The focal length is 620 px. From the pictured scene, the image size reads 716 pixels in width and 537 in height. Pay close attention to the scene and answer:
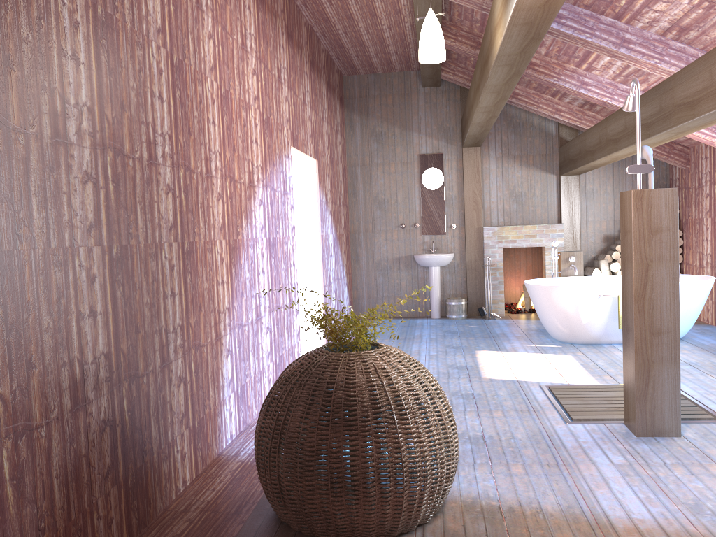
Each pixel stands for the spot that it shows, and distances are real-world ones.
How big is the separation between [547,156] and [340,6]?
4.02m

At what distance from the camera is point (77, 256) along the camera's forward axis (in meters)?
2.37

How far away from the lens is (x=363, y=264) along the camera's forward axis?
30.7 feet

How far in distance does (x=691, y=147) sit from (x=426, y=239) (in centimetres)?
367

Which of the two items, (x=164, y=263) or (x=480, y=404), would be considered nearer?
(x=164, y=263)

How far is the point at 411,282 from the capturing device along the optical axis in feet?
30.5

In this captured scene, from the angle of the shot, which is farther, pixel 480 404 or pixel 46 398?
pixel 480 404

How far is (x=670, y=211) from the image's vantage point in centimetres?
361

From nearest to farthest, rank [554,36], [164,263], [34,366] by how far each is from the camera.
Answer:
[34,366] < [164,263] < [554,36]

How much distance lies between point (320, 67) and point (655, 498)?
239 inches

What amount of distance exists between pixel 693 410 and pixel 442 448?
2.38 metres

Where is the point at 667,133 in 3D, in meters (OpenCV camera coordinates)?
(2.46, -1.08, 4.93)

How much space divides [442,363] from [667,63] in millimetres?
3265

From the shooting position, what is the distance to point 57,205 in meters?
2.26

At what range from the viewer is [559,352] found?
246 inches

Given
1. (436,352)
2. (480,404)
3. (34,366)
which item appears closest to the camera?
(34,366)

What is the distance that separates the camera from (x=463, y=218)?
360 inches

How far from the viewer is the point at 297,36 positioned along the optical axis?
6.30 metres

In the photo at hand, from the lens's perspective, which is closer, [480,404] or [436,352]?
[480,404]

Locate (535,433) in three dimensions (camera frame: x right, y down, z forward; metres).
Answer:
(1.10, 1.03, 3.86)

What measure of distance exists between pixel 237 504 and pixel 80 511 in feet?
2.84

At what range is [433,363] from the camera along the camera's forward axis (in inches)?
237

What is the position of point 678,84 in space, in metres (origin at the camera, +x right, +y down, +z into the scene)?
(2.36, -1.35, 4.56)
